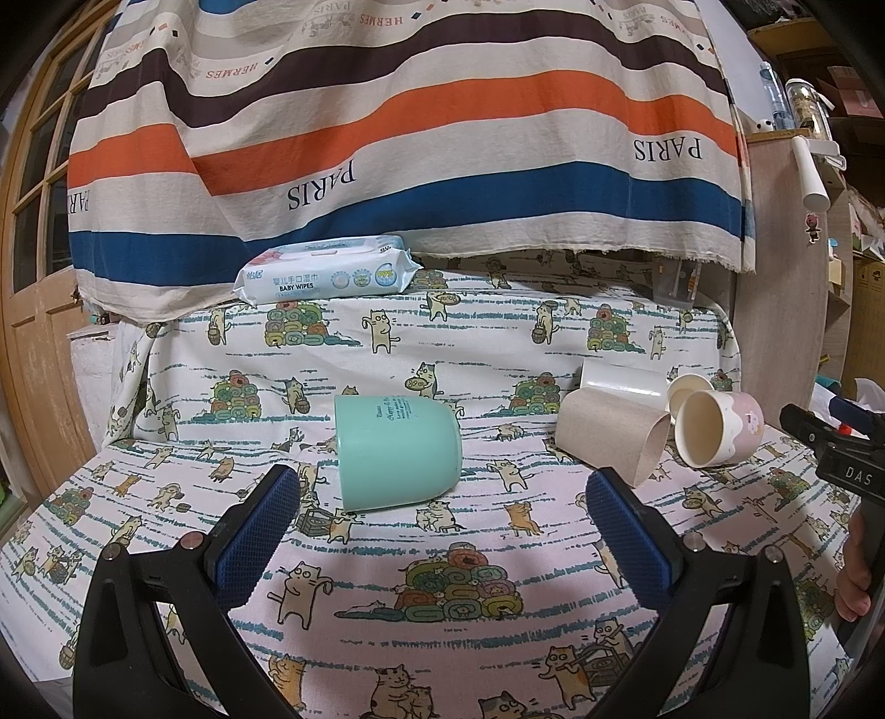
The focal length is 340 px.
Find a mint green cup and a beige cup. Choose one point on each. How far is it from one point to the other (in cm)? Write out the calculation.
Mint green cup: pixel (397, 445), depth ~ 22.6 cm
Beige cup: pixel (720, 428), depth ~ 25.6 cm
Difference in the image plane ~ 31.5 cm
Depth difference = 25.6 - 22.6 = 3.0 cm
Straight-line distance = sqrt(difference in the image plane**2 + depth difference**2) = sqrt(31.5**2 + 3.0**2) = 31.6 cm
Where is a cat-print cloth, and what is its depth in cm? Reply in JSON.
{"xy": [487, 600], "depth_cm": 17.1}
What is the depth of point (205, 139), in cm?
28.6
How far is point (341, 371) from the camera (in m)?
0.384
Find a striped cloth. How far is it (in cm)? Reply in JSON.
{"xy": [238, 128], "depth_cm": 29.3}
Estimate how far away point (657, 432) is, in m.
0.275
